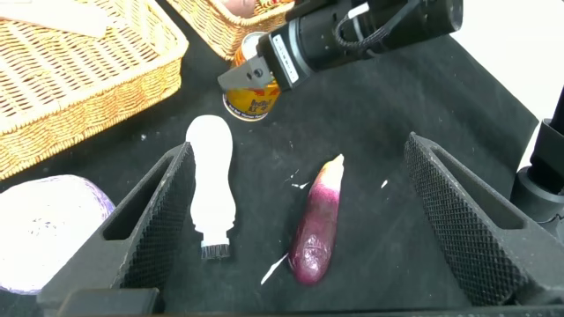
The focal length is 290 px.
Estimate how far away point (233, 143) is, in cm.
33.5
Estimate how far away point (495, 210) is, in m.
0.085
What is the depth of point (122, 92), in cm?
27.4
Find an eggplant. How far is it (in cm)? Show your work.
Location: (314, 239)
Endpoints: (304, 214), (336, 223)
Size in pixels = √((336 − 304)² + (223 − 214)²) = 33 px
True size ≈ 3.5 cm
Depth = focal length × true size / size in pixels = 290 × 3.5 / 33 = 30.8 cm
